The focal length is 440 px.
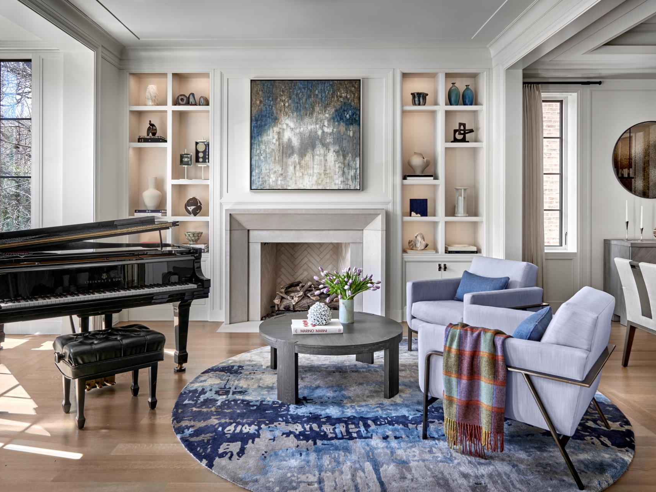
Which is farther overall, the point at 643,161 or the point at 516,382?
the point at 643,161

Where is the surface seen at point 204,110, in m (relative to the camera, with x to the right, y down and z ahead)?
(-1.44, -1.57, 5.04)

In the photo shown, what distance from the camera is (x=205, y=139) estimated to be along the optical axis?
522cm

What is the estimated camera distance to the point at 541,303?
3.58m

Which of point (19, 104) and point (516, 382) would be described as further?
point (19, 104)

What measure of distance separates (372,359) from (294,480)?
168cm

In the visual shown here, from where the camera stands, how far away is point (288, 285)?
219 inches

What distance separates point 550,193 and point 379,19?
3070 millimetres

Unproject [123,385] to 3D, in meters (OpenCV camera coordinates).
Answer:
(-1.50, 1.02, 3.16)

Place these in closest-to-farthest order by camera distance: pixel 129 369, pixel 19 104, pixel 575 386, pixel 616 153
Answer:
1. pixel 575 386
2. pixel 129 369
3. pixel 19 104
4. pixel 616 153

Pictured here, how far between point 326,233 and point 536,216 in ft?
8.33

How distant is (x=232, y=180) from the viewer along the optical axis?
16.5 ft

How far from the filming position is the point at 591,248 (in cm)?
554

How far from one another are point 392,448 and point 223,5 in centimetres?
381

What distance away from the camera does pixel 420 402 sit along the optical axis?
2895 mm

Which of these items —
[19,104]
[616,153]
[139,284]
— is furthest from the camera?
[616,153]

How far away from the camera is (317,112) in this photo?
4984 mm

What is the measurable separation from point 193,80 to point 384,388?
13.9 feet

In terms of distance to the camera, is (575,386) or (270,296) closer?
(575,386)

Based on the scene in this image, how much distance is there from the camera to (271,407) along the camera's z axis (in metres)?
2.76

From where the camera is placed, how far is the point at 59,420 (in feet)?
8.41

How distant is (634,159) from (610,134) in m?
0.41

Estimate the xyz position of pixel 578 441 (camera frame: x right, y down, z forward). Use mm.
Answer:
(1342, 1051, 2429)
